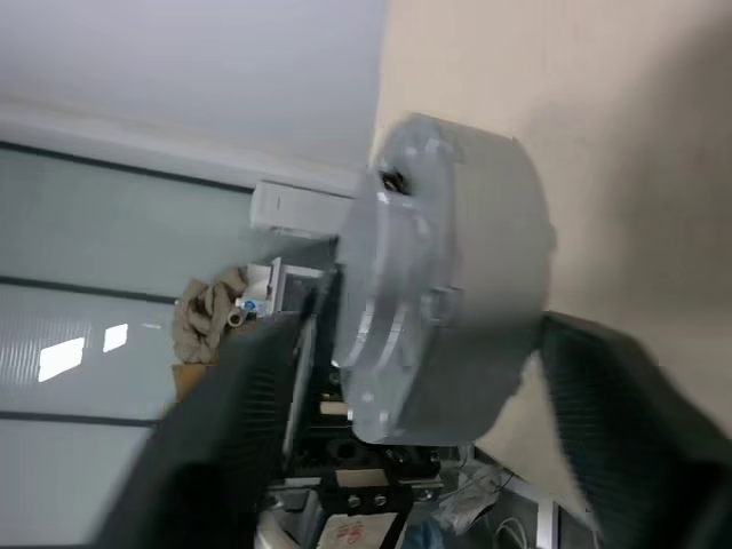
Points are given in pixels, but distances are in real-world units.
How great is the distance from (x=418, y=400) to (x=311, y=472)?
0.098m

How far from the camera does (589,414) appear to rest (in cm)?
7.8

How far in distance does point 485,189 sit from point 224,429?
0.206ft

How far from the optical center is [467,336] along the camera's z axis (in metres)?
0.084

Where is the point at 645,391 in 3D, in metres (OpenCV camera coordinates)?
(0.043, 0.017, 0.068)

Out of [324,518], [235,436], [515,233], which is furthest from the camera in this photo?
[324,518]

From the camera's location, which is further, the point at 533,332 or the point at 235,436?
the point at 533,332

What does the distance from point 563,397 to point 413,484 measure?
110 mm

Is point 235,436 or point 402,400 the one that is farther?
point 402,400

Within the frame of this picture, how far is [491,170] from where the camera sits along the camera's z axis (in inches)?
3.54

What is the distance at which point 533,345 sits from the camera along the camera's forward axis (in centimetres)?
8.9

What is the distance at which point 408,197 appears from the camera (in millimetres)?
92

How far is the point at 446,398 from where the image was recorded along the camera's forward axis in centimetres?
9.0

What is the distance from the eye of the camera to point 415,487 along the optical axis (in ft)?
0.571

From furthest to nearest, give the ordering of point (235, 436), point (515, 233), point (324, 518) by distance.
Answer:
point (324, 518)
point (515, 233)
point (235, 436)

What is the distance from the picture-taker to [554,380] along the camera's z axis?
0.085 meters

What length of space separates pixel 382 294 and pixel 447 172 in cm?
2.7

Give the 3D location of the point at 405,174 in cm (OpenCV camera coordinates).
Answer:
(0.9, -2.3, 9.8)

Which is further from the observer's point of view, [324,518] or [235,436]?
[324,518]

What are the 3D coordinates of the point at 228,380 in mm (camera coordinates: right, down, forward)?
(-22, 16, 70)

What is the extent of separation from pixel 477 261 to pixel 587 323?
24mm

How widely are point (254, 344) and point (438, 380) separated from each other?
35 mm

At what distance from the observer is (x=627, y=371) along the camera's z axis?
72 mm
